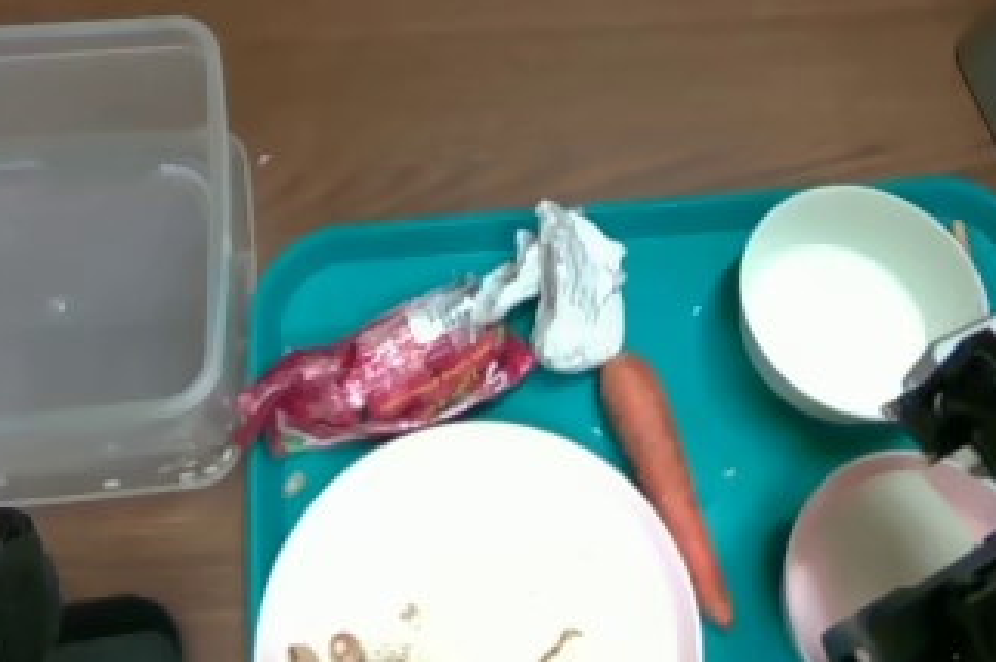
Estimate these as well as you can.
[INFO] the red wrapper horizontal side vs hand: left
[INFO] tool tip to the carrot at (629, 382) along axis: 31.6 cm
[INFO] gripper lateral delta to the carrot: right: 4.5 cm
